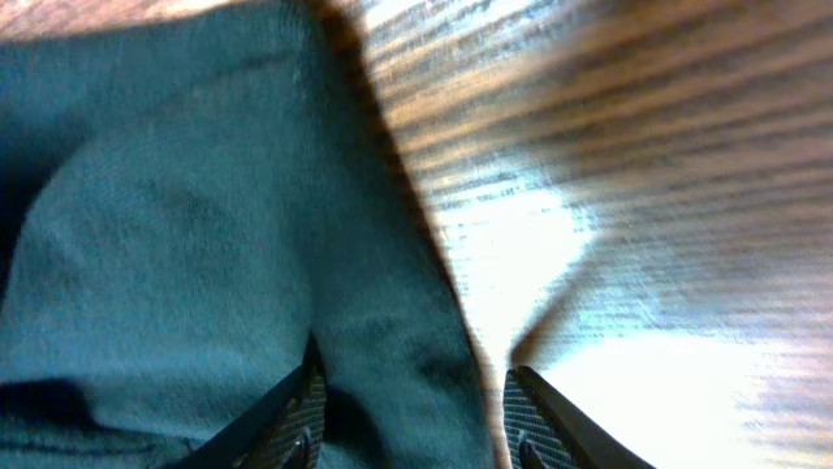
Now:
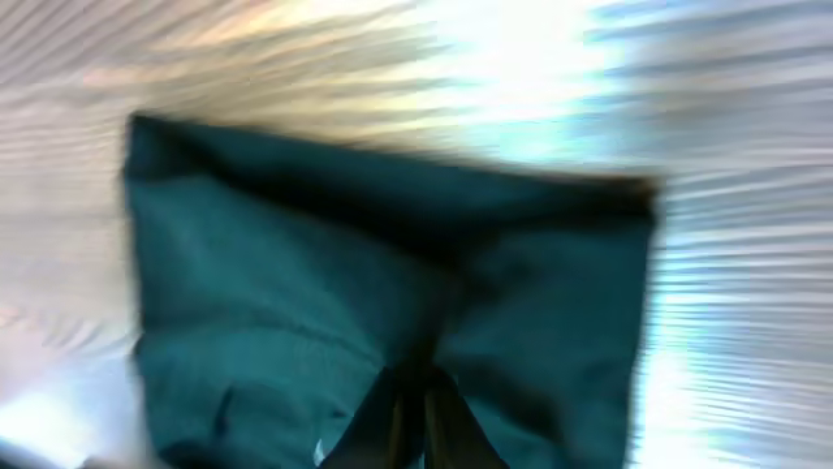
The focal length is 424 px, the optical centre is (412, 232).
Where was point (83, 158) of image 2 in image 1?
out of view
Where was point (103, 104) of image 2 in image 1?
out of view
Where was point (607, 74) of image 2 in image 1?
out of view
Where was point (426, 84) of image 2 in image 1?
out of view
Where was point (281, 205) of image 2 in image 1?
out of view
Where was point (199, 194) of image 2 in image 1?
out of view
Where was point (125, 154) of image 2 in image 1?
out of view
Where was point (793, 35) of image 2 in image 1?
out of view
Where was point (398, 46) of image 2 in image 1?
out of view
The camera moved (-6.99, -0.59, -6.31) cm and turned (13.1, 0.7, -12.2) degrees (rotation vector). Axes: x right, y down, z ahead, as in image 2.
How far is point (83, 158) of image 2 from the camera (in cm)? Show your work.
Match in image 1: out of view, so can't triangulate
Depth by eye ≈ 23.2 cm
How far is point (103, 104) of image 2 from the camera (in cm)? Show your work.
Match in image 1: out of view, so can't triangulate
Depth by eye ≈ 20.7 cm
